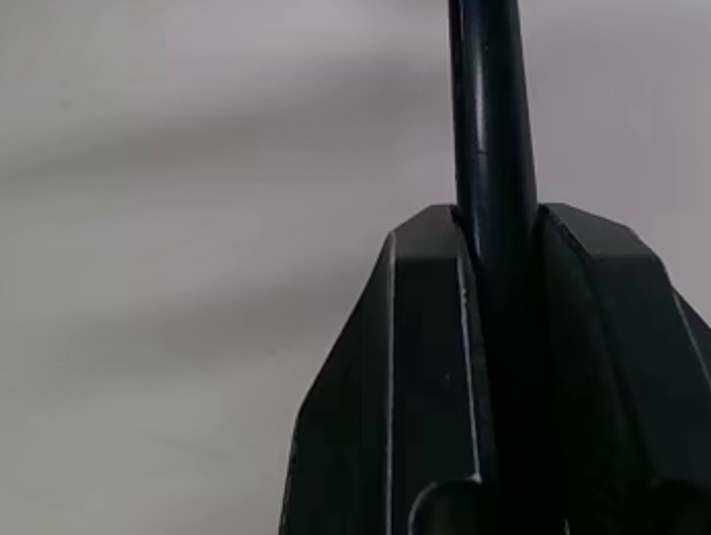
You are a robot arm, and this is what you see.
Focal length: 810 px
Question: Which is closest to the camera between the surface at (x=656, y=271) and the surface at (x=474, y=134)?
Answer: surface at (x=656, y=271)

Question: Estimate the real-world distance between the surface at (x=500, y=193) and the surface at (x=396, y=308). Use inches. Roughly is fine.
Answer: 1

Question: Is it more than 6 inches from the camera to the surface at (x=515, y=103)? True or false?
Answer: false

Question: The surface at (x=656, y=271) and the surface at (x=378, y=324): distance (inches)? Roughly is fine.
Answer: 1

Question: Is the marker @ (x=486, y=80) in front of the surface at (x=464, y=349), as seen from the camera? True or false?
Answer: false

